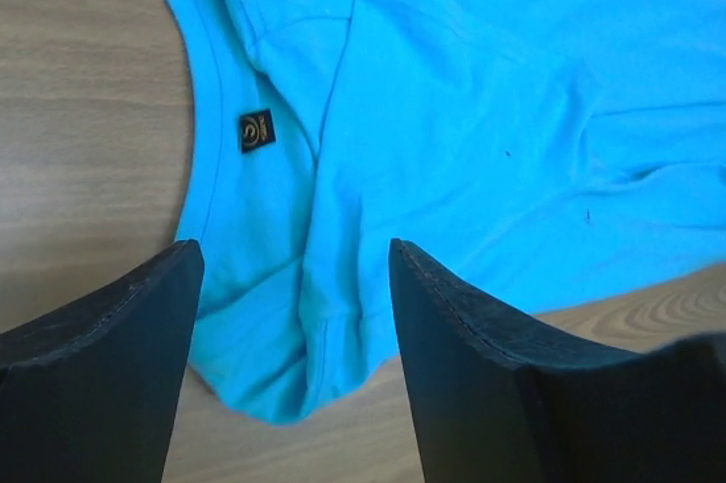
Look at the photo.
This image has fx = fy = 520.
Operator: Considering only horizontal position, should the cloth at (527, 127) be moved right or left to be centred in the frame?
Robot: left
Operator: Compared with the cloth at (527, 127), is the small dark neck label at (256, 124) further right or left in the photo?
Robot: left
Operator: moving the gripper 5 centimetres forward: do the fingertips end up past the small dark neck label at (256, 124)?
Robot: nope
